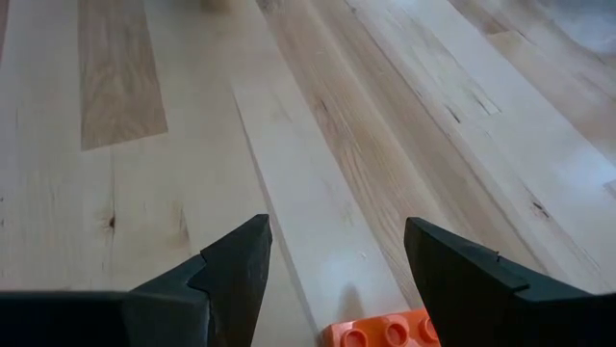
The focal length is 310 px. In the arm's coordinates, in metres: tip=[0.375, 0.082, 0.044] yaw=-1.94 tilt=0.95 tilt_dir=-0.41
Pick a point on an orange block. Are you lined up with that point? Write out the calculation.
Orange block: at (402, 329)
Where the gripper would land if it went straight down: (329, 272)
Offset right in the image ≈ 0.026 m
Offset up in the image ≈ -0.028 m
Image right, in the arm's axes = (cos(yaw), sin(yaw)) = (cos(-1.94), sin(-1.94)) = (-0.361, -0.933)
Image up, in the arm's axes = (-sin(yaw), cos(yaw)) = (0.933, -0.361)
Move = offset right × image right + offset up × image up = 0.026 × (-0.361, -0.933) + (-0.028) × (0.933, -0.361) = (-0.036, -0.014) m
New position = tip + move = (0.375, 0.082) + (-0.036, -0.014) = (0.339, 0.068) m
Distance to move = √((-0.036)² + (-0.014)²) = 0.039 m
Lined up (within 0.02 m)? 0.039 ≥ 0.02, so no
